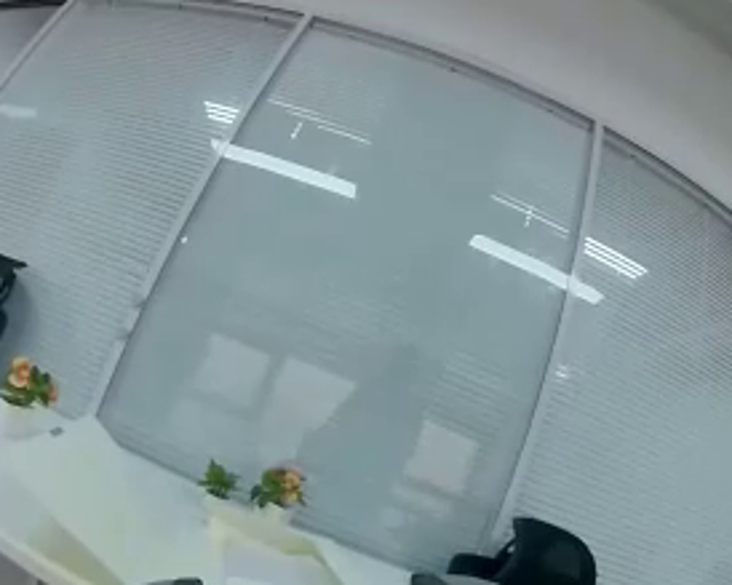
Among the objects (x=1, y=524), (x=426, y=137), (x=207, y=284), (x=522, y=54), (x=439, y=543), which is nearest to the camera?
(x=1, y=524)

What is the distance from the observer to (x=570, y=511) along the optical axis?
89.4cm

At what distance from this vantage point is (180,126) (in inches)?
45.80

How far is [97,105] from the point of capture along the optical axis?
3.843 feet

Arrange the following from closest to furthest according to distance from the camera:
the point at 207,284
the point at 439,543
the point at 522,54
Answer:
the point at 439,543
the point at 207,284
the point at 522,54

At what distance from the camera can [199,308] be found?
979mm

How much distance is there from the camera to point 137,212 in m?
1.050

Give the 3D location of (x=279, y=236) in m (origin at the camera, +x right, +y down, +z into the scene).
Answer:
(-0.229, -0.154, 1.069)

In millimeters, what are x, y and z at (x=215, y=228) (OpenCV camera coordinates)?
(-404, -185, 1057)

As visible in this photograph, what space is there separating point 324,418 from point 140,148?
98.5 cm

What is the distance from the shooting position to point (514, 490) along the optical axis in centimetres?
90.1

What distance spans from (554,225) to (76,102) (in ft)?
5.279

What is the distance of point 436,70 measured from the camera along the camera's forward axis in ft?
4.387

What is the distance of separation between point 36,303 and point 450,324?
1155 millimetres

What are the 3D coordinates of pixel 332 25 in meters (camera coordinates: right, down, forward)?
(-0.097, -0.963, 1.361)

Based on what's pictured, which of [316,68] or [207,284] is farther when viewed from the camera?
[316,68]

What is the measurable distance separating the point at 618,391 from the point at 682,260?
563mm

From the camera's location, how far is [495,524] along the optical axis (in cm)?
86.9

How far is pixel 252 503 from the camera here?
0.708 metres

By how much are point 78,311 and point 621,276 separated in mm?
1568

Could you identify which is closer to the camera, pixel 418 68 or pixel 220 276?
pixel 220 276

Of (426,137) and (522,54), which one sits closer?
(426,137)

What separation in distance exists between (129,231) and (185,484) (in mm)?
715
